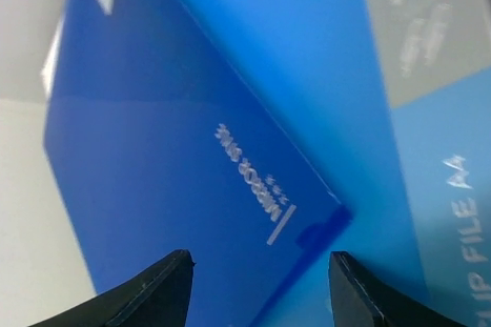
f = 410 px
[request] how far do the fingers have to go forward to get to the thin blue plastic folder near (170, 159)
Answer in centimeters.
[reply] It's 7.9 cm.
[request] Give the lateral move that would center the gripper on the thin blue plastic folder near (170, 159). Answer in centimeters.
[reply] Something like 4.9 cm to the left.
